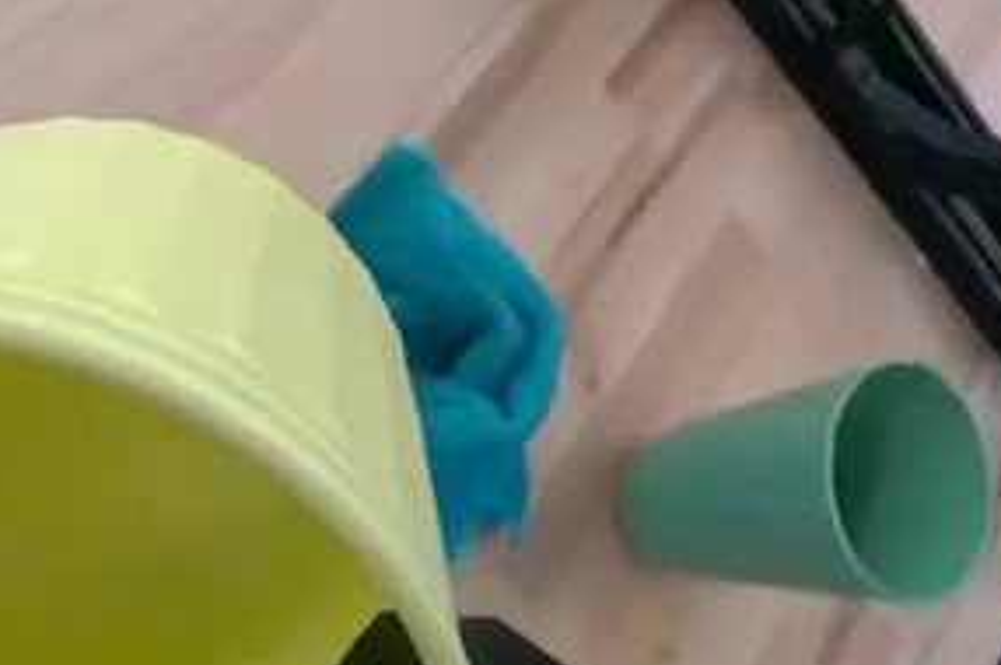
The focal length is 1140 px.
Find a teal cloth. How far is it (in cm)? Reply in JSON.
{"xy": [470, 302], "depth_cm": 39.8}
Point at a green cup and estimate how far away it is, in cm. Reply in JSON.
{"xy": [820, 491], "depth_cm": 37.5}
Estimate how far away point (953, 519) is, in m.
0.41
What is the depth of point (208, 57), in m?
0.26
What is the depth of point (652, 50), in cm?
51.9
